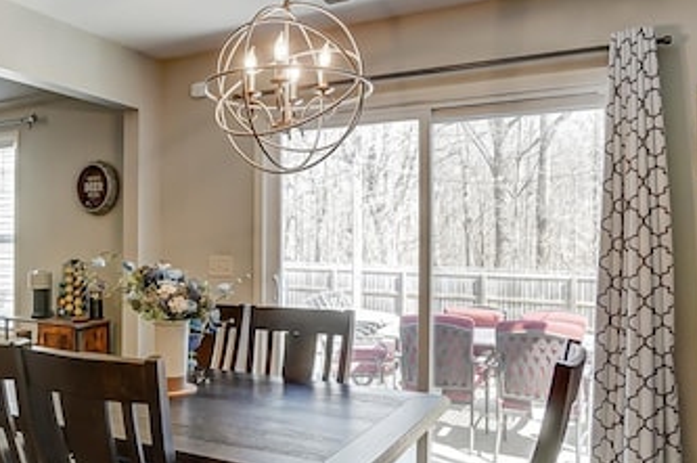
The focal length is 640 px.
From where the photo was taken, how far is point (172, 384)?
2.18 meters

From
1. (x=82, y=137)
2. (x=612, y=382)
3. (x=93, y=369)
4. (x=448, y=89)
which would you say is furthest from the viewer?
(x=82, y=137)

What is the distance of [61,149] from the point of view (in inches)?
176

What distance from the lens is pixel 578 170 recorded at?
10.5 ft

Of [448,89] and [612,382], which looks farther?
[448,89]

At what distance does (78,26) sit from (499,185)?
8.00 feet

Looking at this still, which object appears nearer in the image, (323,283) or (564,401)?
(564,401)

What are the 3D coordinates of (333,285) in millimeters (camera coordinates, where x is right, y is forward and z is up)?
(-99, 3630, -316)

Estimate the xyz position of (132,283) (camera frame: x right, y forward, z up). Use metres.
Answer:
(-0.75, 2.11, -0.18)

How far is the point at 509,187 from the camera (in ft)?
10.9

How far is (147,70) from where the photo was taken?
4013mm

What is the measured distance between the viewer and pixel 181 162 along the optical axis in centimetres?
403

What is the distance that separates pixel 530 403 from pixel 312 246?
1.41 metres

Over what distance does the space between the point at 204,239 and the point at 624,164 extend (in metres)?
2.33

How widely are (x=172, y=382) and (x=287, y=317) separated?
0.64 m

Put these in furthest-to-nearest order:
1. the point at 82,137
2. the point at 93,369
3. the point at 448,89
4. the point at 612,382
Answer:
the point at 82,137
the point at 448,89
the point at 612,382
the point at 93,369

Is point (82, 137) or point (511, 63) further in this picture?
point (82, 137)

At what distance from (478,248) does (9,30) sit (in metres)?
2.63

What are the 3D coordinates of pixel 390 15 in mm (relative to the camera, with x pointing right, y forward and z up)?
(196, 3520, 1128)

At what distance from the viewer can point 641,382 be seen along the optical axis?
277 centimetres

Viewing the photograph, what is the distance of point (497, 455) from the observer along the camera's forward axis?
333 centimetres

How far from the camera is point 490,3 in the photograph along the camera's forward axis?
3.34 metres

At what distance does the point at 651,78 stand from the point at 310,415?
80.0 inches
